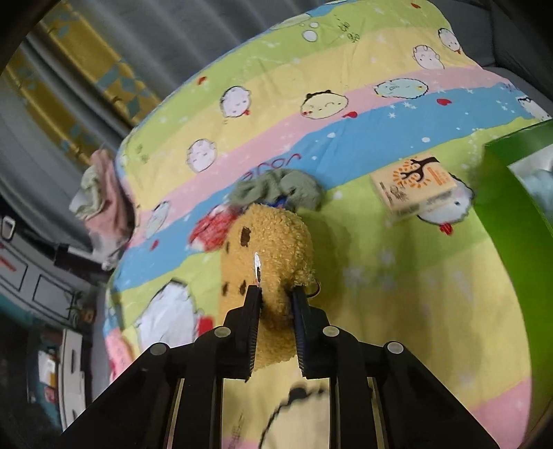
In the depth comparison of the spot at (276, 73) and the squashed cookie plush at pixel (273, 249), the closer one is the squashed cookie plush at pixel (273, 249).
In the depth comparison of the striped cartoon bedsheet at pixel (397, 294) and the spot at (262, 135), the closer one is the striped cartoon bedsheet at pixel (397, 294).
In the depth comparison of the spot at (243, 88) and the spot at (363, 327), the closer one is the spot at (363, 327).
